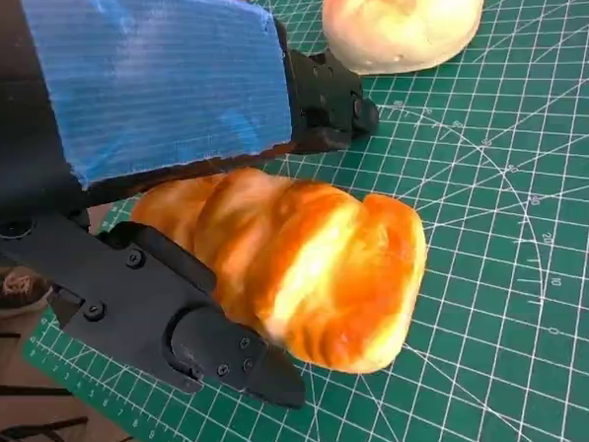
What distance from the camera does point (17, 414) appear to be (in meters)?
1.17

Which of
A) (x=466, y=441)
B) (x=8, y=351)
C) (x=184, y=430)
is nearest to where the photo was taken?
(x=466, y=441)

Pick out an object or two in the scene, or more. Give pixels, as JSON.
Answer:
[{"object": "golden ridged bread roll", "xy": [301, 269]}]

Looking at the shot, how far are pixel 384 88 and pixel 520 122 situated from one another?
0.06m

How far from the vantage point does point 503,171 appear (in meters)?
0.15

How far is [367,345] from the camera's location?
0.11 metres

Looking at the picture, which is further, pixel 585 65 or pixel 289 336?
pixel 585 65

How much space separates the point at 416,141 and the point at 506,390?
0.10m

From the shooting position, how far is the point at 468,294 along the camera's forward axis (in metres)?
0.13

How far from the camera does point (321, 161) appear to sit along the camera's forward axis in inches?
7.29

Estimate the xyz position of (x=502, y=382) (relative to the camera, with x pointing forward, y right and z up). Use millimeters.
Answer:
(119, 64, -50)

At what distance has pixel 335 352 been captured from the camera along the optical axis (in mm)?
110

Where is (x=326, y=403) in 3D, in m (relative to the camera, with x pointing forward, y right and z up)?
(0.137, 0.011, -0.065)

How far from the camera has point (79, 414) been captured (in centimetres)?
109.7

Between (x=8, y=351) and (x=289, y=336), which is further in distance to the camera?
(x=8, y=351)

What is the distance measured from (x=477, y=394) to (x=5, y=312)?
6.147 ft

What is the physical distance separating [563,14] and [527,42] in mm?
20

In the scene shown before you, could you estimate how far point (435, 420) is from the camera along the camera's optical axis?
121 mm
